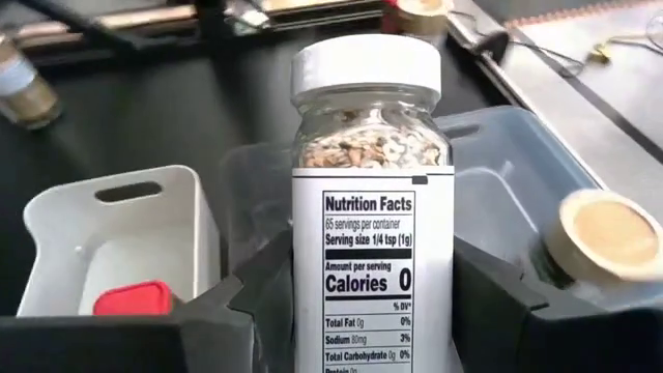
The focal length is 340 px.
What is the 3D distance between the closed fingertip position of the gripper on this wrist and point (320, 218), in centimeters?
3.2

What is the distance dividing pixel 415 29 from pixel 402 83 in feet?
1.24

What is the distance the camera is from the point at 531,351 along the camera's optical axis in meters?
0.06

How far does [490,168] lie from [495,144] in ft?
0.12

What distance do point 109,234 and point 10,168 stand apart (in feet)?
0.71

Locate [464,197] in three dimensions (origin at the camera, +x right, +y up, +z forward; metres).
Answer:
(0.138, -0.007, 0.366)

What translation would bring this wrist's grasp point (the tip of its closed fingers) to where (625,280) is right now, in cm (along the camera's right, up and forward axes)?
(15.4, -3.3, 8.3)

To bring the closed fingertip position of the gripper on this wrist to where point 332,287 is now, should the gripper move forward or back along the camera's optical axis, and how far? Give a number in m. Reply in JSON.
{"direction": "back", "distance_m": 0.027}

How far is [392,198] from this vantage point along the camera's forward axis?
83mm

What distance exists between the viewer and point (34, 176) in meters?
0.41

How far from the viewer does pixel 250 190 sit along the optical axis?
33.9 centimetres

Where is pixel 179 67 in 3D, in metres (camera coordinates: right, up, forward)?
(-0.252, 0.197, 0.538)

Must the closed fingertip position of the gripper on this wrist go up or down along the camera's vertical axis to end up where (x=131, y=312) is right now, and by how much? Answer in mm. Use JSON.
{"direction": "down", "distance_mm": 58}

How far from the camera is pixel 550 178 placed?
0.34 m

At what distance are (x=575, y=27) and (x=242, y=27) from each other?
104.09 inches

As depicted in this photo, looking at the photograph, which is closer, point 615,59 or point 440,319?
point 440,319

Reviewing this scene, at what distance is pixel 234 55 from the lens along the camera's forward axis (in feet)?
1.82

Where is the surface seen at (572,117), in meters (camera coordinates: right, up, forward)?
(1.178, 0.368, 1.681)

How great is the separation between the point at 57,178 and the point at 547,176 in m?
0.56

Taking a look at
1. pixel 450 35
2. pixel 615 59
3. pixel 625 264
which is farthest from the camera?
pixel 615 59

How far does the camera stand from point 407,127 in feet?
0.28

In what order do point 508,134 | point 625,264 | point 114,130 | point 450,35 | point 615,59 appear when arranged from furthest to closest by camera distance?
1. point 615,59
2. point 450,35
3. point 114,130
4. point 508,134
5. point 625,264

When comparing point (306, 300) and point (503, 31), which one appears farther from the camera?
point (503, 31)

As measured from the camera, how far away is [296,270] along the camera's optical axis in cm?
8.8

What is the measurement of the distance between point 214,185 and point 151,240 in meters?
0.09

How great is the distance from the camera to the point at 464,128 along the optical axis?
0.33 m

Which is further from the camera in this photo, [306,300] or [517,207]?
[517,207]
